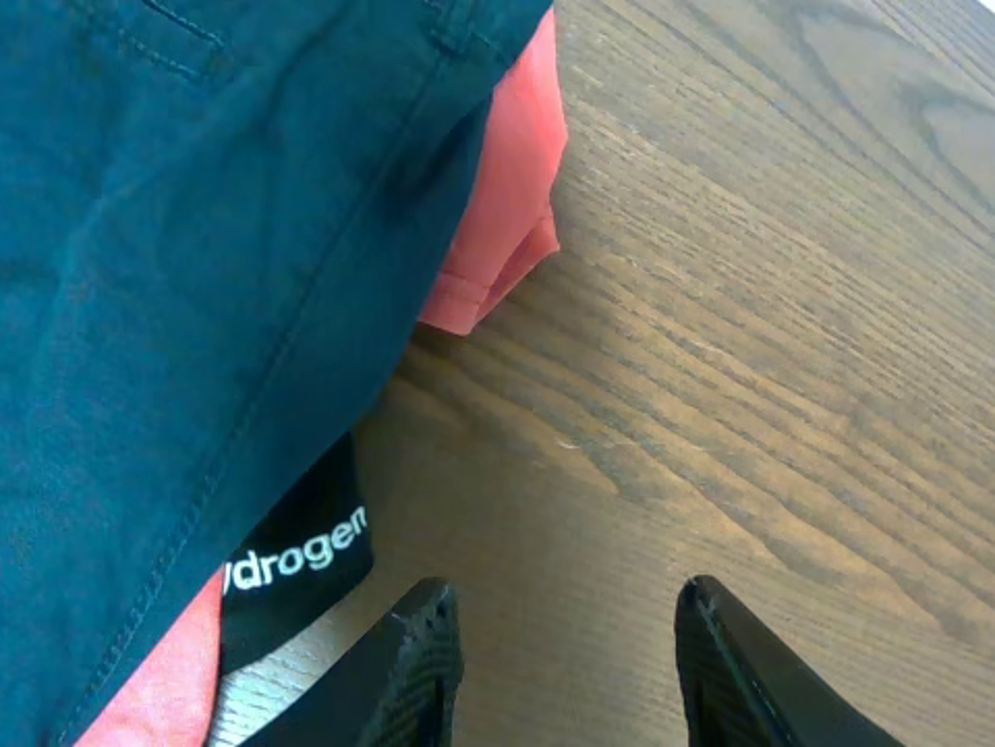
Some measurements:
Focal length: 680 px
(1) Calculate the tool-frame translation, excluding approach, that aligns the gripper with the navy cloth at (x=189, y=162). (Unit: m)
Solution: Left by 0.10 m and up by 0.05 m
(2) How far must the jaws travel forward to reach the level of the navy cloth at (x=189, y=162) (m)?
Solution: 0.11 m
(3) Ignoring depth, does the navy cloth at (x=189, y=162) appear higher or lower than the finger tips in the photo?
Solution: Higher
